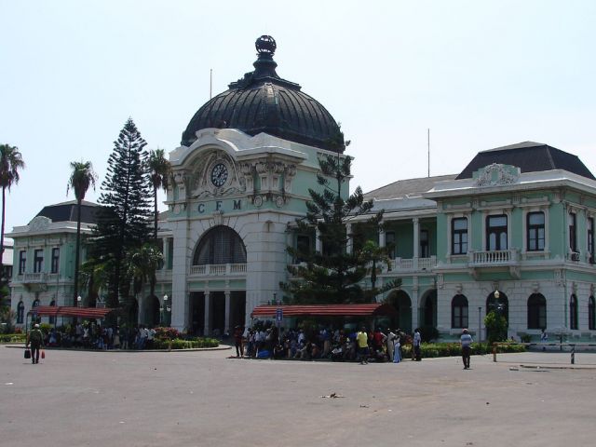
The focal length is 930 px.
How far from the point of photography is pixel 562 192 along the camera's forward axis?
44656 mm

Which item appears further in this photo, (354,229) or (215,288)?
(215,288)

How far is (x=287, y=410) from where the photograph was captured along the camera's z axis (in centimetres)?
1658

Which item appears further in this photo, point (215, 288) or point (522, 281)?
point (215, 288)

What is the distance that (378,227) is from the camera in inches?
1905

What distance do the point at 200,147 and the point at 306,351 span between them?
24328 millimetres

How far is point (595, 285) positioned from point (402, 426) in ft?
117

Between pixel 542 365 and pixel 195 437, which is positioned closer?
pixel 195 437

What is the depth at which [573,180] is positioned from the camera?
45219mm

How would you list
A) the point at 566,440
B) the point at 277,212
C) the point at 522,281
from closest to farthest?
the point at 566,440
the point at 522,281
the point at 277,212

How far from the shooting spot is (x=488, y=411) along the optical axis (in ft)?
53.5

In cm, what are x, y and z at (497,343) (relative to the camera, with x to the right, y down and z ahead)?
(883, 529, 4116)

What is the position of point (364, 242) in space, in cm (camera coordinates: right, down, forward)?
(335, 96, 4681)

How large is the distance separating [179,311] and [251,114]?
13.6 meters

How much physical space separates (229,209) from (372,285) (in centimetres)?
1511

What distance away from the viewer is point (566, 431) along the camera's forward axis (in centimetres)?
1357

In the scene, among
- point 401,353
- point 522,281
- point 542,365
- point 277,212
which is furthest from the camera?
point 277,212

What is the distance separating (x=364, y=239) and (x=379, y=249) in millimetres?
3071

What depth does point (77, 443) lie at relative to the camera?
1241cm

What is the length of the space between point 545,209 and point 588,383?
23132 mm

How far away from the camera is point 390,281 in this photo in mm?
52094

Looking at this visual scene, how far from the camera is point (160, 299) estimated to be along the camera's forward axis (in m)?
64.8

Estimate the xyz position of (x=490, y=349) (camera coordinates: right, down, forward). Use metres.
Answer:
(8.21, 5.39, 39.78)
